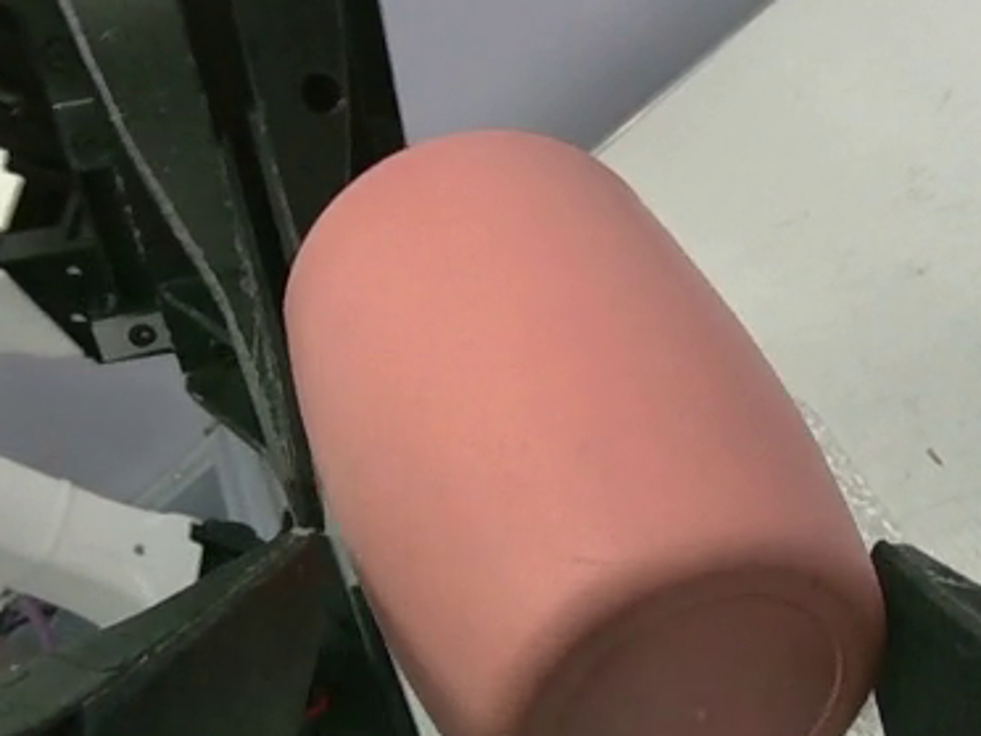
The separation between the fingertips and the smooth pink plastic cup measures 3.5 centimetres.
